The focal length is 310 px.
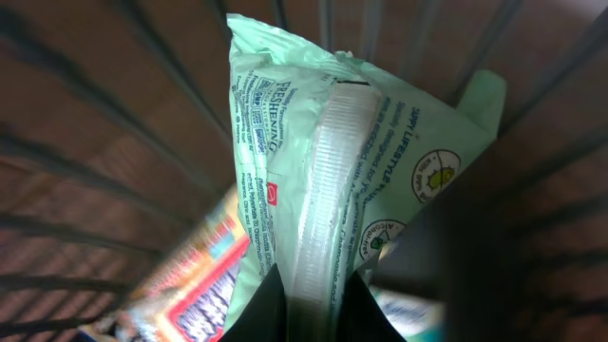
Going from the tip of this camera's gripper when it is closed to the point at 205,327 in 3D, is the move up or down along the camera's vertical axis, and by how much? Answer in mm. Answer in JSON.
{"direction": "down", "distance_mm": 76}

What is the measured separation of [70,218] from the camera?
169mm

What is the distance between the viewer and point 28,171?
0.444ft

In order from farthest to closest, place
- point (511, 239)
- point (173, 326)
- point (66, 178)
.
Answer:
point (511, 239) > point (173, 326) > point (66, 178)

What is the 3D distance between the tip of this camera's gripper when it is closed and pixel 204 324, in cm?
15.9

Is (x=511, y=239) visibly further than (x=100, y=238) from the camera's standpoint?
Yes

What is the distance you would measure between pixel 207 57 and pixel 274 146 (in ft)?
0.366

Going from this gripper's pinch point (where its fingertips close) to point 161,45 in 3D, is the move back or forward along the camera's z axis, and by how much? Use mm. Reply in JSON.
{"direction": "forward", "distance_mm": 49}

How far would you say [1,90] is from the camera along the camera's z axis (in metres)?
0.111

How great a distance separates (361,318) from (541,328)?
212mm

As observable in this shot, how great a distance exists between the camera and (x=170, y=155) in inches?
7.63

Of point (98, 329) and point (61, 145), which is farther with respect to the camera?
point (98, 329)

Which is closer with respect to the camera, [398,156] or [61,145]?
[398,156]

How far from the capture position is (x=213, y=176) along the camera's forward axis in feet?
0.791

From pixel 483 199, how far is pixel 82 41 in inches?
10.66

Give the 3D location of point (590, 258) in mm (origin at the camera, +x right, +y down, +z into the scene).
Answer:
(168, 52, 181)

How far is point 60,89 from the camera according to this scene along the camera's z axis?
125 millimetres

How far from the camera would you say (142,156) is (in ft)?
0.584

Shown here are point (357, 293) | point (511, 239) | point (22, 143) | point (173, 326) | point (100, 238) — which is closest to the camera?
point (357, 293)

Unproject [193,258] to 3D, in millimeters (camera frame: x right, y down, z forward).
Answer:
(-85, 65, 229)

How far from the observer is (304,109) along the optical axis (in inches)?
3.11

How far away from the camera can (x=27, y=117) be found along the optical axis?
12.2cm

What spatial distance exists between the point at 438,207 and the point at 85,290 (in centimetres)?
28.3

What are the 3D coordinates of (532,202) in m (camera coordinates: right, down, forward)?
(0.152, 0.021, 0.205)

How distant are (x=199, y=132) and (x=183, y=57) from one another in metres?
0.055

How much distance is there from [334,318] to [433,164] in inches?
1.86

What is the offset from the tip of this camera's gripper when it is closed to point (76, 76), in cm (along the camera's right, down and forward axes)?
(-9.4, -7.3, 3.1)
